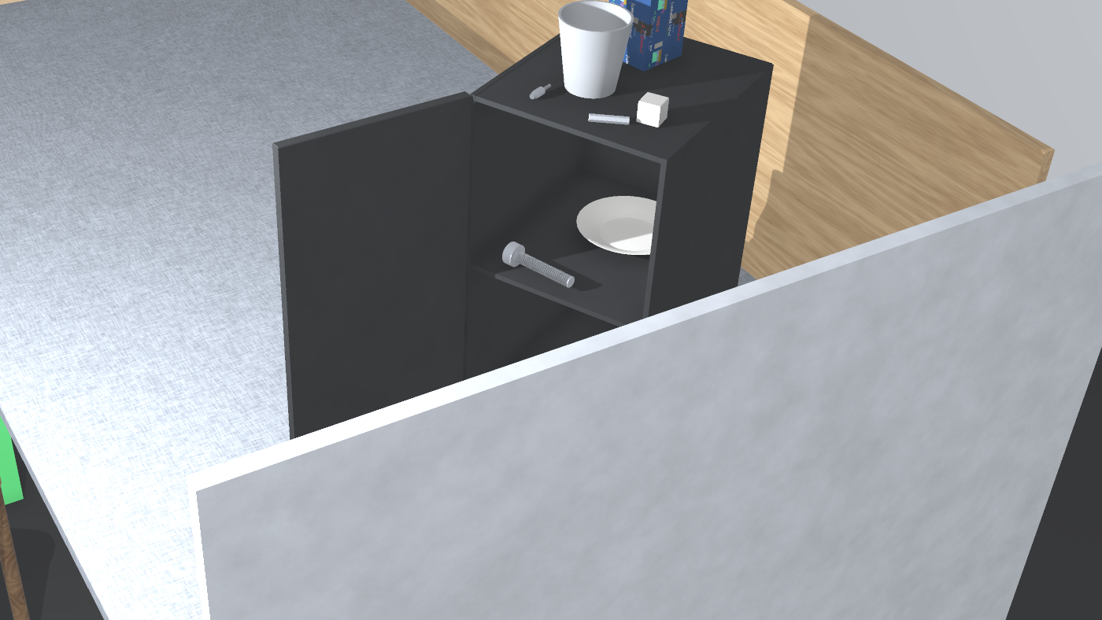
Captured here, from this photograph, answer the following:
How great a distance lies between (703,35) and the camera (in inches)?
99.34

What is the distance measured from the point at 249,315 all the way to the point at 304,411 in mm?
386

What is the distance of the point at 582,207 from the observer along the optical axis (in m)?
2.025

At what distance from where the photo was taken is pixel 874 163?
2.246 meters

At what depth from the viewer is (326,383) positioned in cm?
185.5

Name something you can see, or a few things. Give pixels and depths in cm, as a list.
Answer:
- bolt (519, 256): 187.9 cm

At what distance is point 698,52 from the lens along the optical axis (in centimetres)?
188.7

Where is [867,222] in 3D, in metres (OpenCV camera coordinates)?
(0.501, -0.139, 2.297)

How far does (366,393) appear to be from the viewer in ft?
6.258

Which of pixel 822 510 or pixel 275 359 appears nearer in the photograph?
pixel 822 510

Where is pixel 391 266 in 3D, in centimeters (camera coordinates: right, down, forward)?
(-19.9, -5.5, 181.8)

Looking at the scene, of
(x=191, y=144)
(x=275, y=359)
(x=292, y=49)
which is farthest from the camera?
(x=292, y=49)

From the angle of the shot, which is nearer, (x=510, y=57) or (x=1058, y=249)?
(x=1058, y=249)

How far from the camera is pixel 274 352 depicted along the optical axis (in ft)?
6.969

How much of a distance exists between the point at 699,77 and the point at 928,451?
0.539m

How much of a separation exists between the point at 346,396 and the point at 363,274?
18.3 cm

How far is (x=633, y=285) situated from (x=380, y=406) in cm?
37.5

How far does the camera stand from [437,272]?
1.871 m
